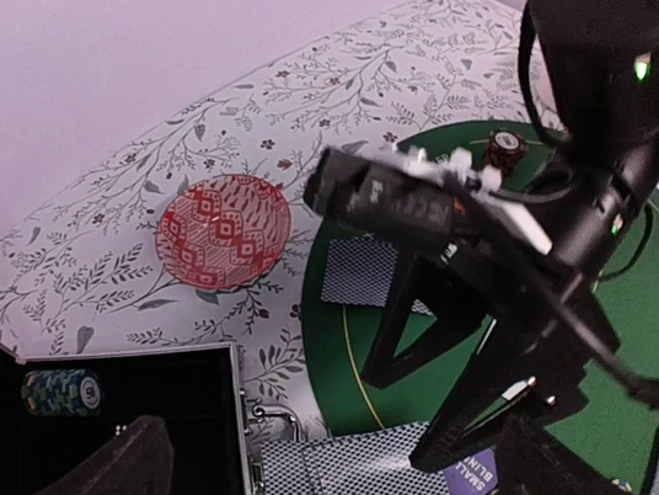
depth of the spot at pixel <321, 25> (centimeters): 58.7
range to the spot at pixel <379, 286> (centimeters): 36.4
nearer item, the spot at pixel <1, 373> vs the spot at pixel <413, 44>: spot at pixel <1, 373>
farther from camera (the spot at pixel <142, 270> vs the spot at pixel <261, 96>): spot at pixel <261, 96>
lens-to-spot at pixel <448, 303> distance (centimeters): 21.9
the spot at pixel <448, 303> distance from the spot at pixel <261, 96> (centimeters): 40.8
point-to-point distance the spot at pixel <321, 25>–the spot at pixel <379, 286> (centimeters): 44.1
